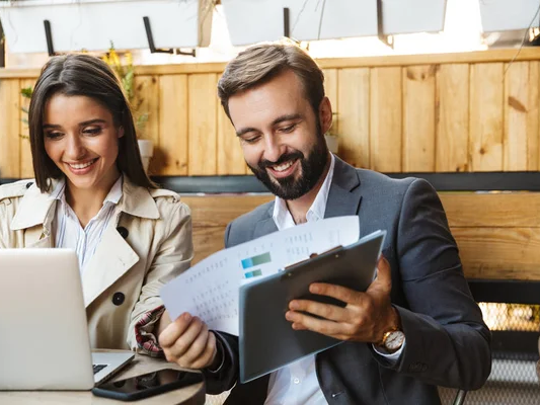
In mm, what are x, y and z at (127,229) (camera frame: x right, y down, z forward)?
(-388, 73, 1815)

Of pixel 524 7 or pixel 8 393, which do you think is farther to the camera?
pixel 524 7

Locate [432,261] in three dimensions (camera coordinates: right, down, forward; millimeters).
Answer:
(332, 121, 1357)

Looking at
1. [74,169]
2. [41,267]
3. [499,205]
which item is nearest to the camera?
[41,267]

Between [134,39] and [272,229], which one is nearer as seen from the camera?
[272,229]

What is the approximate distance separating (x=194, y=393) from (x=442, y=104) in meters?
1.57

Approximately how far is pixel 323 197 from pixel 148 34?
1.40 meters

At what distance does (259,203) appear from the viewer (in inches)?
92.2

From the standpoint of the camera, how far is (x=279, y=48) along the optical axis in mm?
1509

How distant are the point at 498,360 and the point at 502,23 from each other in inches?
46.6

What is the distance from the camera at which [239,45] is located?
2536 mm

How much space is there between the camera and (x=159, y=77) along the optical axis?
8.76 ft

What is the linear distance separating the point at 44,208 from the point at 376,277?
105 centimetres

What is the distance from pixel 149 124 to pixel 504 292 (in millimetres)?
1487

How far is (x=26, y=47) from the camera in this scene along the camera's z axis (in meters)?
2.78

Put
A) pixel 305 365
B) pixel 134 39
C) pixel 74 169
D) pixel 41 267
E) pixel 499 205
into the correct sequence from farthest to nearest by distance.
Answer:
pixel 134 39
pixel 499 205
pixel 74 169
pixel 305 365
pixel 41 267

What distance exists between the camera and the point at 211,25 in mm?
2667

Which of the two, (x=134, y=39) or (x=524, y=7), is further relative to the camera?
(x=134, y=39)

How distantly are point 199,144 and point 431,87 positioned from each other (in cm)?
92

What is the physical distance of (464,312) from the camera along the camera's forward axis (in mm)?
1334

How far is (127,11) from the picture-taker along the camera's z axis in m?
2.64

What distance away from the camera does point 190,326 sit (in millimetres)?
1206

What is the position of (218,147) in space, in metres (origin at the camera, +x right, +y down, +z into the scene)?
(-0.20, -0.22, 2.63)
